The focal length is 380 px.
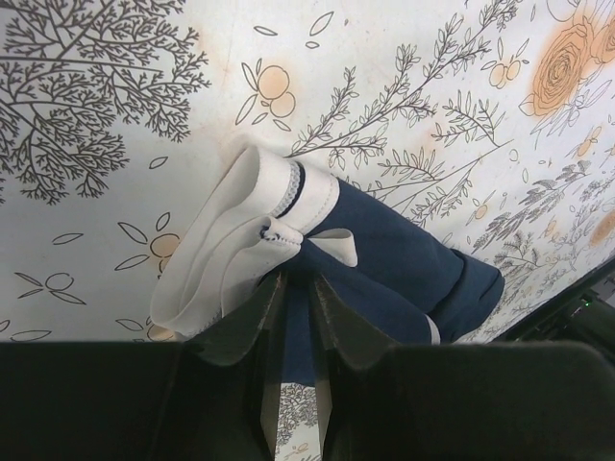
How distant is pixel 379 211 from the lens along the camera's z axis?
0.15m

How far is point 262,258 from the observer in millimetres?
128

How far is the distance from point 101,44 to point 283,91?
5.0cm

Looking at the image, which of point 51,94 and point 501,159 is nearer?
point 51,94

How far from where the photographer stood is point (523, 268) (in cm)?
28.2

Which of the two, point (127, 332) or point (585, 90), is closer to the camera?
point (127, 332)

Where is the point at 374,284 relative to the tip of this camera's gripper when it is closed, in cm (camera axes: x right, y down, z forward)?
(3.5, 0.5, 1.9)

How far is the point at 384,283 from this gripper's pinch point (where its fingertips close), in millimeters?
50

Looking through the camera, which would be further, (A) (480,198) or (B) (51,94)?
(A) (480,198)

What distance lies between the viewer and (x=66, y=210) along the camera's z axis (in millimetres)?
101

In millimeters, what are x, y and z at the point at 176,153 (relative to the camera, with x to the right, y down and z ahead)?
(-35, -23, 108)

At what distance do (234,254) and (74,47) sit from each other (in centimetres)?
7.1

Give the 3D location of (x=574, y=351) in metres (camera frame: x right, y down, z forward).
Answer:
(0.025, 0.011, 0.034)

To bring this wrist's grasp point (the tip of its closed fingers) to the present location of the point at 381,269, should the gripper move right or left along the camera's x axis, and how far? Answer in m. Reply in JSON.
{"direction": "right", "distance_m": 0.039}

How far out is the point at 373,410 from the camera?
0.04 m

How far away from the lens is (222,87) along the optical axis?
105 millimetres

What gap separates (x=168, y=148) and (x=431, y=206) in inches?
5.02

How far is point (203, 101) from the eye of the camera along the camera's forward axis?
0.10 metres

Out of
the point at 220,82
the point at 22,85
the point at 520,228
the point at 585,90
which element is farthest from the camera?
the point at 520,228

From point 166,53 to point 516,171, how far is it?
0.19 metres

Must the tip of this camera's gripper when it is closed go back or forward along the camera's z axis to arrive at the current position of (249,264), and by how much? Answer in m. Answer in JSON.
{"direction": "back", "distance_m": 0.023}

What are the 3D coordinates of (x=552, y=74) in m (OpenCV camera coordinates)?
(0.120, -0.076, 0.177)

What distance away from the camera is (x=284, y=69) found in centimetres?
11.1

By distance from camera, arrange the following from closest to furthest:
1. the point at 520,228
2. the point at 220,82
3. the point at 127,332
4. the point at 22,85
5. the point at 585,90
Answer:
the point at 22,85 < the point at 220,82 < the point at 127,332 < the point at 585,90 < the point at 520,228

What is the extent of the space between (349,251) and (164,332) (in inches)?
3.03

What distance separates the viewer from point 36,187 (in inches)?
3.71

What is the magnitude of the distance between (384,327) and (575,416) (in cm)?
14.7
